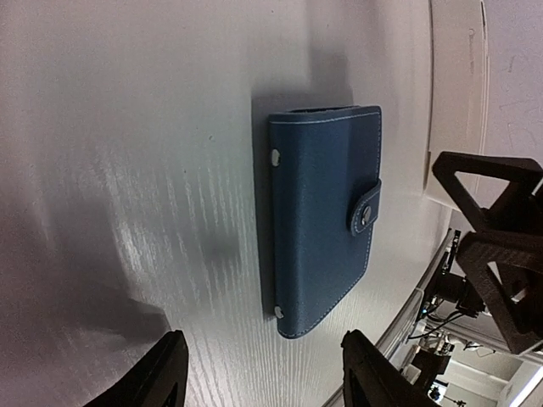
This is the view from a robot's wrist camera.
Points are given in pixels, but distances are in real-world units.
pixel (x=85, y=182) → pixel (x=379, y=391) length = 3.8 inches
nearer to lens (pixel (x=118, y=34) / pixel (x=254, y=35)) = pixel (x=118, y=34)
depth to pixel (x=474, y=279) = 4.0 inches
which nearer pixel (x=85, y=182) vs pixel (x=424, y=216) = pixel (x=85, y=182)
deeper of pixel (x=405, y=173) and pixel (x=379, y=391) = pixel (x=405, y=173)
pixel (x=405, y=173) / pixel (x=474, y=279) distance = 6.3 inches
